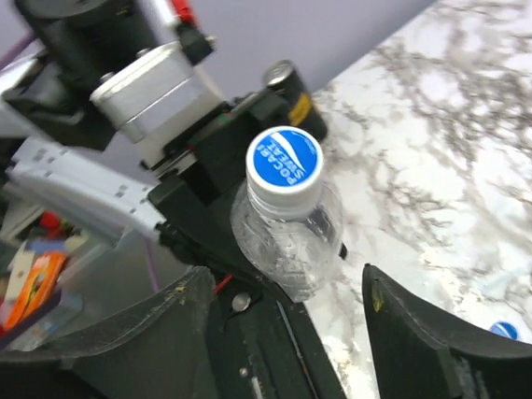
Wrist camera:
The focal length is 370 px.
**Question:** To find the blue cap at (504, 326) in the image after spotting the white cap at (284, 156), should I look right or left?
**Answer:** Right.

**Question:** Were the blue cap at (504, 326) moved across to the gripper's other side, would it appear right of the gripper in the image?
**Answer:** No.

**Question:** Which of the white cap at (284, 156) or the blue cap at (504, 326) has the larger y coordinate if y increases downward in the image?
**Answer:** The blue cap.

